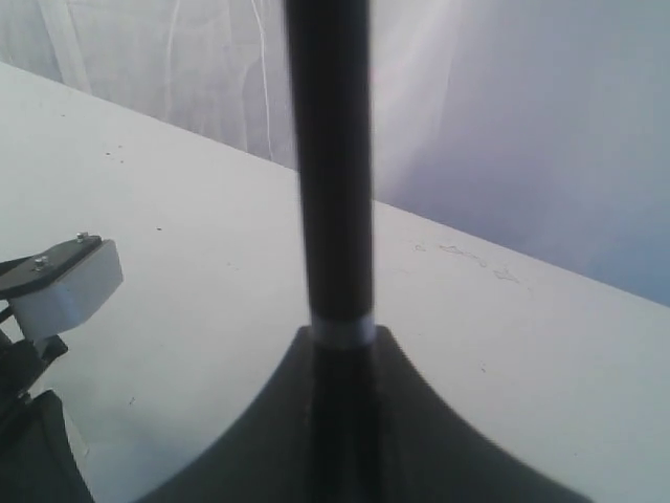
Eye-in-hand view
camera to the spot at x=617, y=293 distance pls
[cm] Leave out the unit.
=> 43.2
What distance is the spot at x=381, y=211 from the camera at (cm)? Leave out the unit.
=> 49.8
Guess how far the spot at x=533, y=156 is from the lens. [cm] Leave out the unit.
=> 46.3
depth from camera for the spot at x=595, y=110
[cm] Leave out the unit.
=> 41.7
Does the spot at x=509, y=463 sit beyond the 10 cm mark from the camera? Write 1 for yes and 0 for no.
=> 0
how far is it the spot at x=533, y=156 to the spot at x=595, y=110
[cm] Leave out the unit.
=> 6.3
